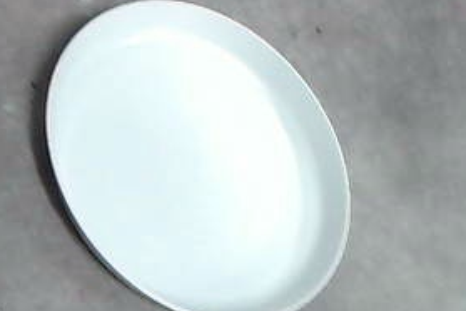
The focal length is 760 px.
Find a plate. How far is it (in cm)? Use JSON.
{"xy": [197, 163], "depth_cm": 42.0}
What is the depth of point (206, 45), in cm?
44.7
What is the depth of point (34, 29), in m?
0.40
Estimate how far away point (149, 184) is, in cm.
39.9
